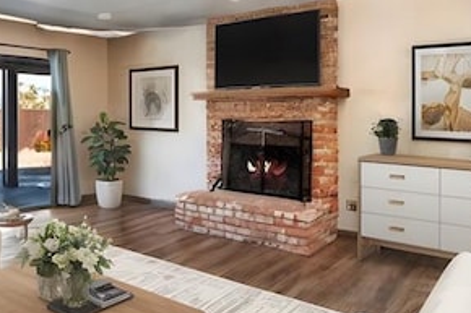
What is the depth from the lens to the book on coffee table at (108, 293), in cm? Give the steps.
Edge pixels: (89, 294), (132, 294)
True size across the line of sight ≈ 22.8 cm
Size in the image = 132 − 89 = 43 px
Focal length ≈ 440 px
Depth = focal length × true size ÷ size in the image = 440 × 22.8 ÷ 43 = 233.3 cm
